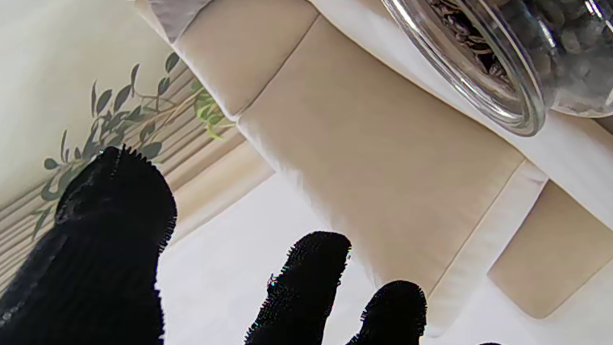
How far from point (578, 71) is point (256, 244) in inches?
18.55

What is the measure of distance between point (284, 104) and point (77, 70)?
0.436 meters

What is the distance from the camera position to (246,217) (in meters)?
0.588

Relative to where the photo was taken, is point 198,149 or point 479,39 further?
point 198,149

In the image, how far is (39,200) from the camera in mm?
701

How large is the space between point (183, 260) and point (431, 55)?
1.630 ft

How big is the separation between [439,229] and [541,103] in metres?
0.346

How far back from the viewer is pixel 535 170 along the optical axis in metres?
0.438

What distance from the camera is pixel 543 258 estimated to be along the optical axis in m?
0.410

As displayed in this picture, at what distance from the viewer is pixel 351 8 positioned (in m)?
0.627

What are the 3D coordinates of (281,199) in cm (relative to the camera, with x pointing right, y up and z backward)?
(-3.1, -3.6, -57.1)

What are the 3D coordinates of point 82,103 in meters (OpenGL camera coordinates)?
(-0.385, 0.118, -0.777)

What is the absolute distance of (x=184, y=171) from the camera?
666mm

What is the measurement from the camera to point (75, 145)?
739 mm

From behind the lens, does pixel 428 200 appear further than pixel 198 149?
No

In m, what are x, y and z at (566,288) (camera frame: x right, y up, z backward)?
(0.239, -0.107, -0.392)

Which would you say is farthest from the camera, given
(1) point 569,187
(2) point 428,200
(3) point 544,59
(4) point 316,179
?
(4) point 316,179

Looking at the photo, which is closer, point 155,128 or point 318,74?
point 318,74

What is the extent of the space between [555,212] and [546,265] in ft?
0.175

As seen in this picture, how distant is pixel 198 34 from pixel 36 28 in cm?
36.3

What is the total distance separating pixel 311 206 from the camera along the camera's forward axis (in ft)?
1.719

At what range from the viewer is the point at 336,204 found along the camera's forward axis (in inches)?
20.10

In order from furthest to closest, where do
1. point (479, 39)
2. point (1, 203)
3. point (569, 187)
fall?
point (1, 203)
point (569, 187)
point (479, 39)
